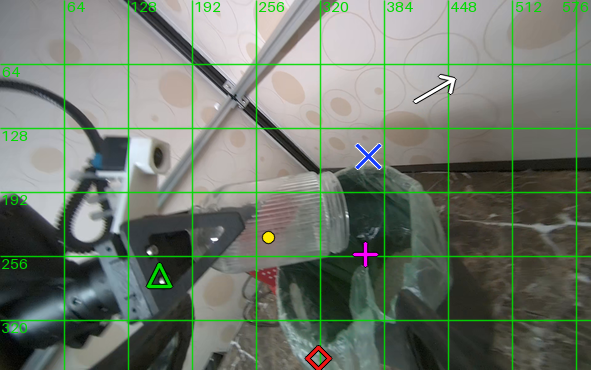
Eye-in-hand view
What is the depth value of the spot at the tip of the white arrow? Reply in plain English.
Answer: The depth is 34.5 cm.
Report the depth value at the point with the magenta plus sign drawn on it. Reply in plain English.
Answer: Close to 37.5 cm.
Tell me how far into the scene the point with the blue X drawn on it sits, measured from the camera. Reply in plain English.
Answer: Around 63.9 cm.
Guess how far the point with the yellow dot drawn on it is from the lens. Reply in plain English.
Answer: Close to 17.3 cm.
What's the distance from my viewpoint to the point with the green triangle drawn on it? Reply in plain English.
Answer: 14.3 cm.
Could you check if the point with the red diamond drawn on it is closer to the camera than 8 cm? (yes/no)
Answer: no
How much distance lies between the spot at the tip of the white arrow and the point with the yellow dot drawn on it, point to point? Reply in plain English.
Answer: Around 39.1 cm.
